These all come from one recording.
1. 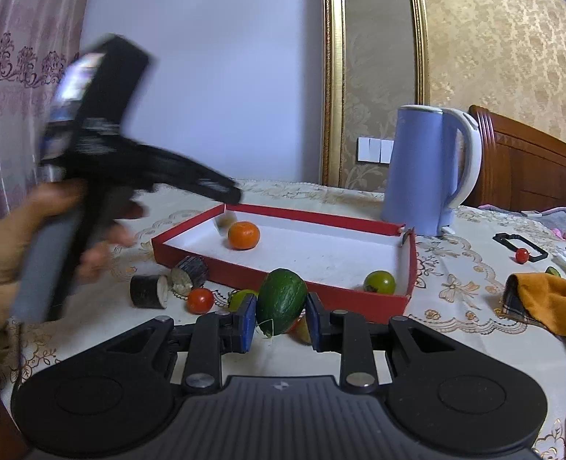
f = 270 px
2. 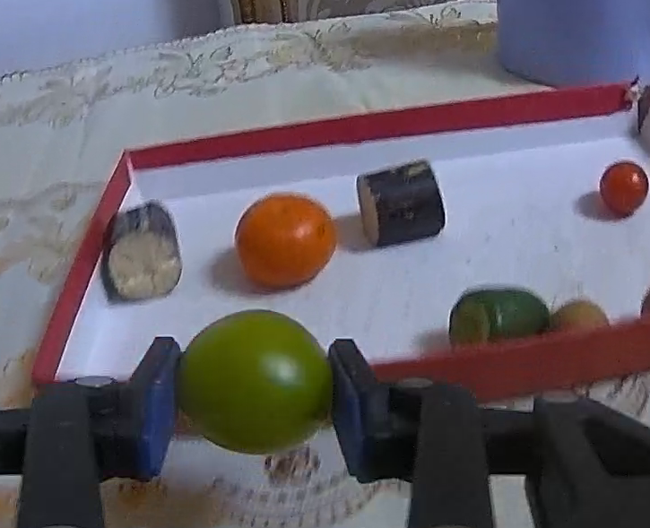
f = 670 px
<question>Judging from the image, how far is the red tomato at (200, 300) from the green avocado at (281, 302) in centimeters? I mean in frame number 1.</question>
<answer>14.5 centimetres</answer>
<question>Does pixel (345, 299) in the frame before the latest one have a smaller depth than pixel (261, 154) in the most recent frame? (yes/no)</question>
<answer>yes</answer>
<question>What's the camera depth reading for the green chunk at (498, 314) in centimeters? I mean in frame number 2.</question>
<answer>23.4 centimetres</answer>
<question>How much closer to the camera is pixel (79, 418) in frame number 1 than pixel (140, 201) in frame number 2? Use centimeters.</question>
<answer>33.7 centimetres</answer>
